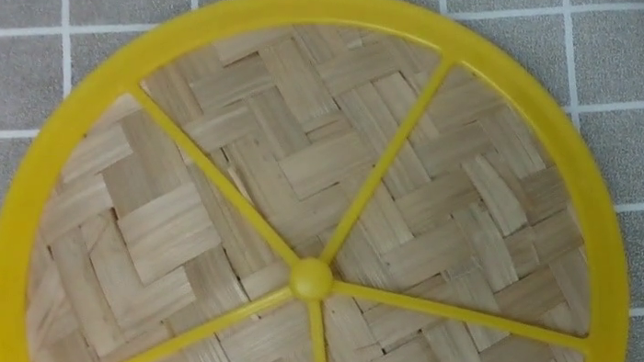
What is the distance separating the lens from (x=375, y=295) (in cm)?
26.1

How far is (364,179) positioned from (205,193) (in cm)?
5.2

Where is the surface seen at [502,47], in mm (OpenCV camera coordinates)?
(69, -51, 315)

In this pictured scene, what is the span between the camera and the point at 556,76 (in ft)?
1.026

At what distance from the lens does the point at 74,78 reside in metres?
0.317

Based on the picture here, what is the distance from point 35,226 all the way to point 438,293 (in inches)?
5.40

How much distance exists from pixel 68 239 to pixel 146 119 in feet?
0.157

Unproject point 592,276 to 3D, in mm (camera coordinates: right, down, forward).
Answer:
(93, 33, 277)

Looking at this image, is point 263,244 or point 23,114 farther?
point 23,114

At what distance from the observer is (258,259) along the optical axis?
267 mm

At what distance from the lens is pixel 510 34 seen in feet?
1.038

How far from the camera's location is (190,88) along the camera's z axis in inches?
11.54

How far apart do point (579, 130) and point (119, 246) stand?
0.560 ft

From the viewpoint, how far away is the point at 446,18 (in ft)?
0.987

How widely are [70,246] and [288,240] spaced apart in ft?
0.243

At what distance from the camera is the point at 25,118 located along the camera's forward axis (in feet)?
1.031

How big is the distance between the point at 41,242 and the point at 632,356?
209 mm

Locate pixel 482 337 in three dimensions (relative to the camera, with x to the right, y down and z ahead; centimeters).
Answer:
(5.2, 5.1, 26.6)

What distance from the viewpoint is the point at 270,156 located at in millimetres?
278

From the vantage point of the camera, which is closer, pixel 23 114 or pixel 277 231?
pixel 277 231
